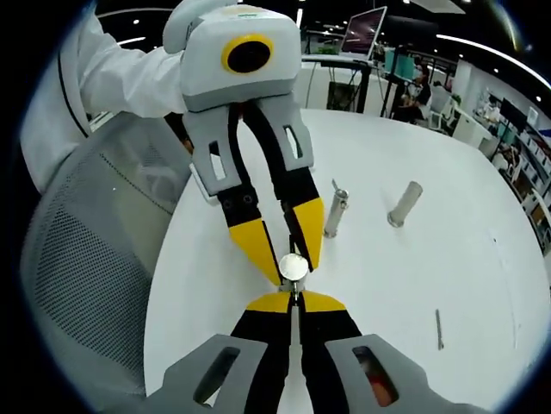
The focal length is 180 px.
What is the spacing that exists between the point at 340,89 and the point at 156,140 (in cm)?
200.5

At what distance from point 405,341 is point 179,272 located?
255mm

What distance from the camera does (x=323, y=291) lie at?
163 mm

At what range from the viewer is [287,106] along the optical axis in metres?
0.12

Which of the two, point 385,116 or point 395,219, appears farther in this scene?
point 385,116

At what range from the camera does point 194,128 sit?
0.10 metres

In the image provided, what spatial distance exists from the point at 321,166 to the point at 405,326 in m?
0.26

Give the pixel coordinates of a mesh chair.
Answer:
(95, 250)

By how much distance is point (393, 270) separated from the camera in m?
0.17

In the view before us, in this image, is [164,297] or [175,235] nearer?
[164,297]

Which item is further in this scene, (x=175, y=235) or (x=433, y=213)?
(x=433, y=213)

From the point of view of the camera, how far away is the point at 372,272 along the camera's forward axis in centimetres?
17.5

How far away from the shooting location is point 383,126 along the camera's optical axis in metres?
0.44

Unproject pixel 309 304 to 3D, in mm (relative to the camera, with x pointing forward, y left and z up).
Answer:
(91, -13, -51)

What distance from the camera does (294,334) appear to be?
5.37 inches

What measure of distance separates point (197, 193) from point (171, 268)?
0.12 meters

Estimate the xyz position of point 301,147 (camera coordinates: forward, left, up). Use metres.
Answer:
(0.118, -0.010, 0.043)

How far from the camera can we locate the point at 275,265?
0.11m
